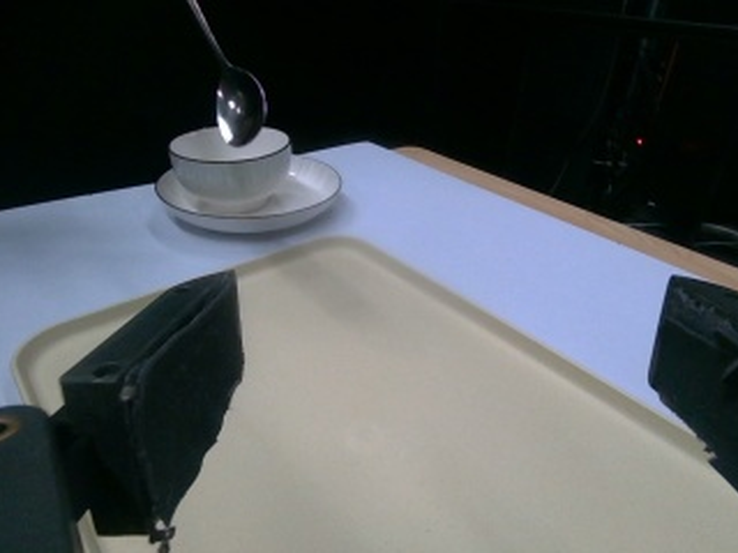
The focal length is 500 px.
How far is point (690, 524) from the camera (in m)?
0.238
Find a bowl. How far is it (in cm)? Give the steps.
Position in the image: (231, 176)
Edge pixels: (174, 170), (287, 170)
Apparent size = 287 - 174 = 113 px
Actual size: about 10.0 cm
Depth = focal length * actual size / apparent size = 500 * 10.0 / 113 = 44.2 cm
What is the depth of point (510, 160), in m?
1.569
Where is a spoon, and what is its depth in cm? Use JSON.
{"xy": [243, 104], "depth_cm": 29.4}
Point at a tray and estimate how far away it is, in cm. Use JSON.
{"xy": [423, 436], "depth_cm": 27.5}
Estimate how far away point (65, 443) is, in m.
0.062
